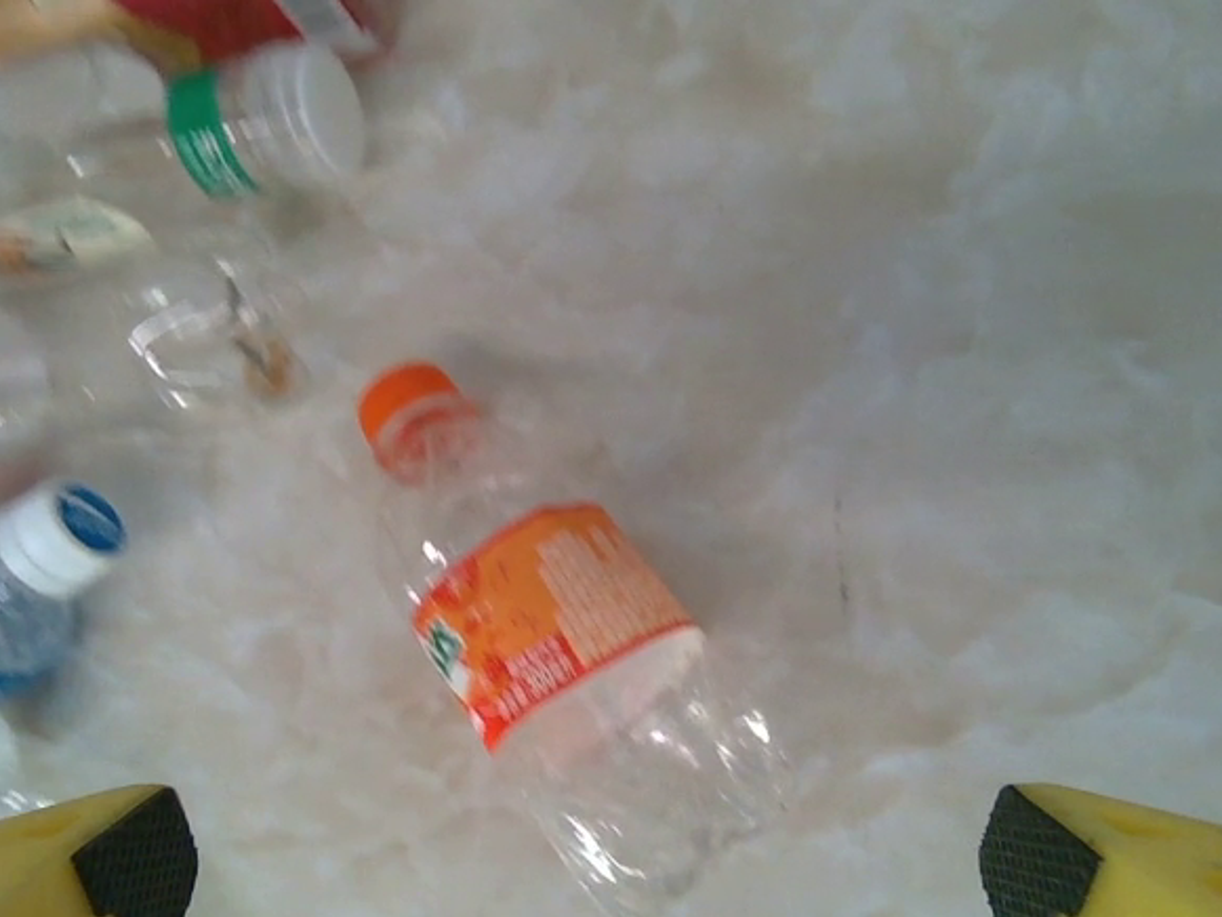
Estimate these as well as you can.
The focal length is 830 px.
<question>A person stands in front of the camera, facing it. Which of their hands, right or left, is nearer to the orange cap near [413, 379]? Answer in JSON.</question>
<answer>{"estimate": "right"}</answer>
<question>If y counts upward from the bottom of the image, does min(y of the orange cap near [413, 379], y of the bottle near [568, 653]) equal the y of the orange cap near [413, 379]? Answer in JSON.</question>
<answer>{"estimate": "no"}</answer>
